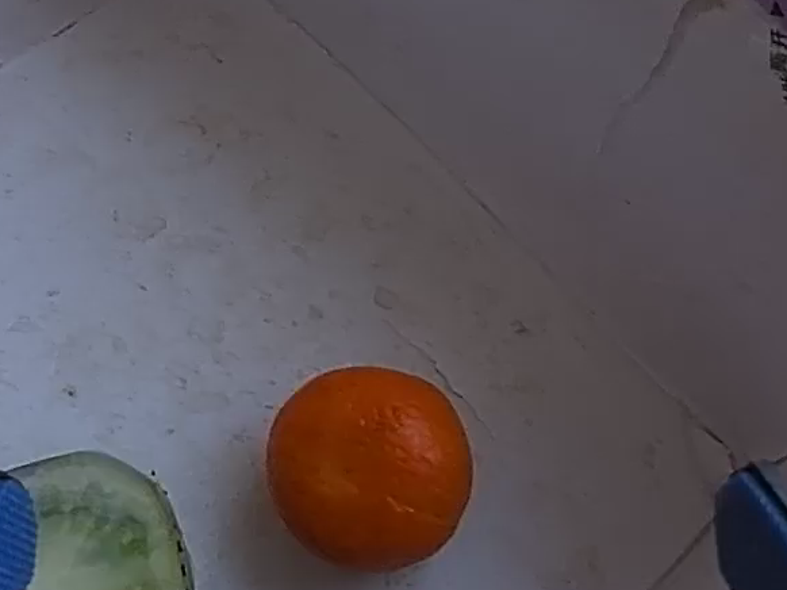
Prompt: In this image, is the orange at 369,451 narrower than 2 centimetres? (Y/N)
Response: N

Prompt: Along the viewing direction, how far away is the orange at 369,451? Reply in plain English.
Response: Looks like 16.4 centimetres.

